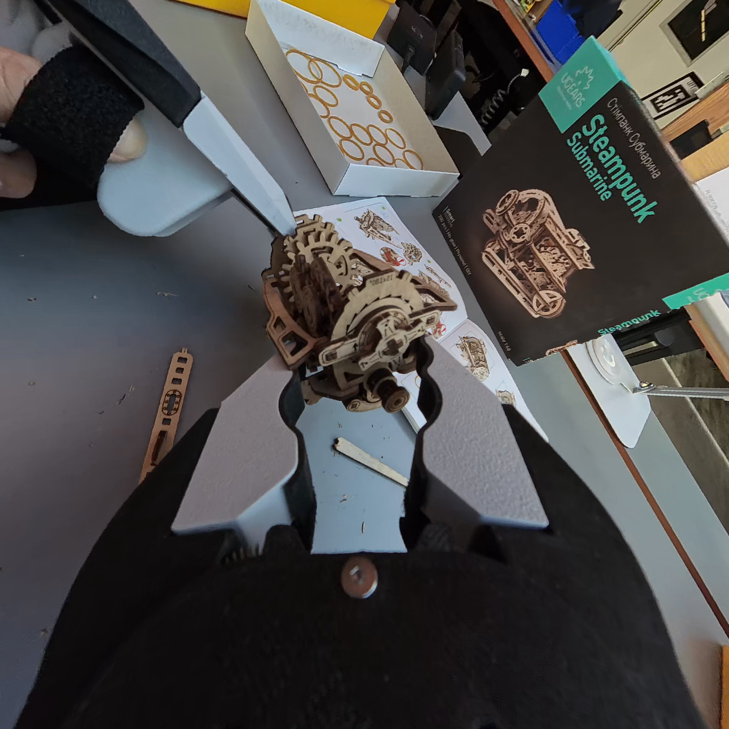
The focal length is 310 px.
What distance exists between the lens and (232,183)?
12.9 cm

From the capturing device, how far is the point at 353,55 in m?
0.35

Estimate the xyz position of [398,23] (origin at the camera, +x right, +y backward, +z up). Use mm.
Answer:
(49, -438, 489)

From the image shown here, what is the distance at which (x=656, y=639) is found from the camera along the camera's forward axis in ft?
0.15

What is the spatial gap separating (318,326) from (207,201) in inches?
2.91

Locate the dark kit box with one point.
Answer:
(584, 221)

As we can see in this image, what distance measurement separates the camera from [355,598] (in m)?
0.05

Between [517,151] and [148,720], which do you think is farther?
[517,151]

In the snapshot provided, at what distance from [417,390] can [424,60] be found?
53.3cm

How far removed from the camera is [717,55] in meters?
2.66

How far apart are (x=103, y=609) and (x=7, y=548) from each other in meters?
0.12

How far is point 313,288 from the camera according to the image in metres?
0.13

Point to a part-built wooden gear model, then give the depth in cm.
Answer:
(355,315), 11.0 cm

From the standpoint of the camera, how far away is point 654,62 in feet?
9.57

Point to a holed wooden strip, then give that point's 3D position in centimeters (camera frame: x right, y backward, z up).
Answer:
(169,406), at (-10.0, -15.7, -2.2)

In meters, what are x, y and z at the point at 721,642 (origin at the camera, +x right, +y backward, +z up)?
(0.411, -0.352, -0.320)

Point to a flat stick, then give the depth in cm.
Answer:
(371,461), 20.2 cm

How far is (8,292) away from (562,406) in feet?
1.49

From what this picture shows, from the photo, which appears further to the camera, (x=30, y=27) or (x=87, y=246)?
(x=87, y=246)

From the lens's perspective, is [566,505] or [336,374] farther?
[336,374]

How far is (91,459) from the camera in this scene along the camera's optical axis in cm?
13.6
